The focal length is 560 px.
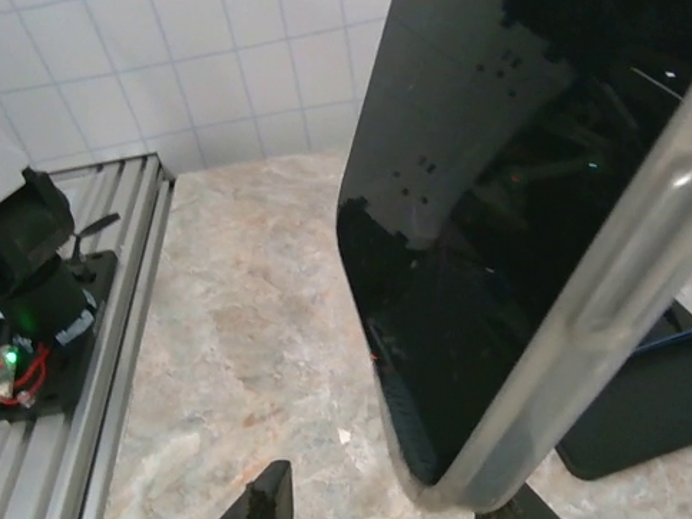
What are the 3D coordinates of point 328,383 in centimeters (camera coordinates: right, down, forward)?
(-1.3, 9.4, 42.3)

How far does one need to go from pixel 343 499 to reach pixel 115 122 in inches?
22.80

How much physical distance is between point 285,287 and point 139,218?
0.23 meters

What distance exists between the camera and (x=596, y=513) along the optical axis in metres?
0.32

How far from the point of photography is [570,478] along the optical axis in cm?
33.6

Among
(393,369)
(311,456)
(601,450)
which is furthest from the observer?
(311,456)

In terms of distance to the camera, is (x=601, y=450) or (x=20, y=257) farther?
(x=20, y=257)

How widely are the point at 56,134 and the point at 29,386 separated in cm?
39.7

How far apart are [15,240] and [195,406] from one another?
0.585 feet

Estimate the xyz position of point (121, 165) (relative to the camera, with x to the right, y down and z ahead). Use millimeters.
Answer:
(-294, -123, 755)

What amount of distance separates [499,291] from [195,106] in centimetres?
72.9

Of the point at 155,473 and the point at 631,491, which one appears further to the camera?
the point at 155,473

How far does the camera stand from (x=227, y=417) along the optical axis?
0.41 metres

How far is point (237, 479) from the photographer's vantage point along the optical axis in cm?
37.2

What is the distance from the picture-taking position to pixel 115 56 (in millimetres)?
682

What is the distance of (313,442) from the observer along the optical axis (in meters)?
0.39

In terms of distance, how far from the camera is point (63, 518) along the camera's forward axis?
1.213 feet

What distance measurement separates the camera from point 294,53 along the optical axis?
705mm

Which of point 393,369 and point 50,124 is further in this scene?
point 50,124

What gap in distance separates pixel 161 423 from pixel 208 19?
1.554 ft

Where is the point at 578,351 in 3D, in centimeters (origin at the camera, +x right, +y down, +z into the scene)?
(2.2, 0.9, 5.2)

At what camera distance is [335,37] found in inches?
27.54

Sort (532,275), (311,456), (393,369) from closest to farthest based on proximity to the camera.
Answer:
(532,275) → (393,369) → (311,456)
